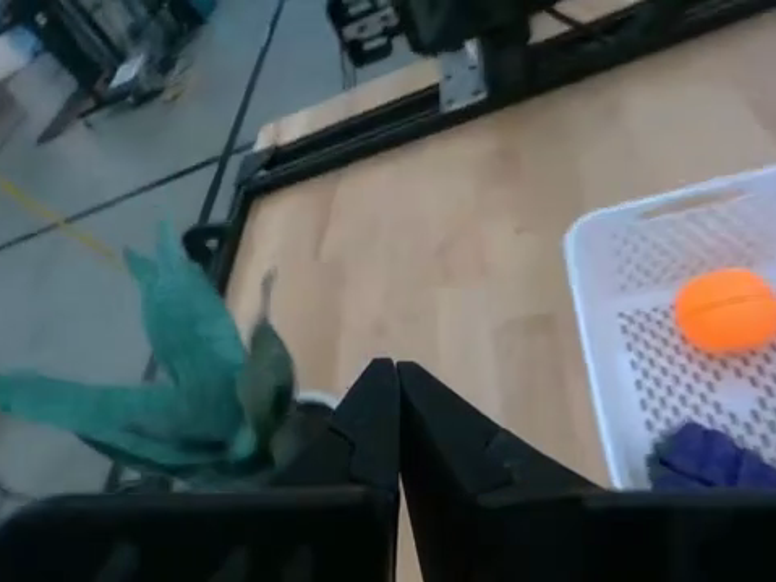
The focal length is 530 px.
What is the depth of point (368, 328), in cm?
47.4
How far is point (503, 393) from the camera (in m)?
0.377
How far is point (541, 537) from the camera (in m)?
0.044
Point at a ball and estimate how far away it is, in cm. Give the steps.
Position in the image: (729, 308)
Endpoints: (729, 268), (729, 352)
Apparent span = 352 - 268 = 84 px
Real span ≈ 4.9 cm
Depth = focal length * real span / apparent span = 530 * 4.9 / 84 = 30.9 cm
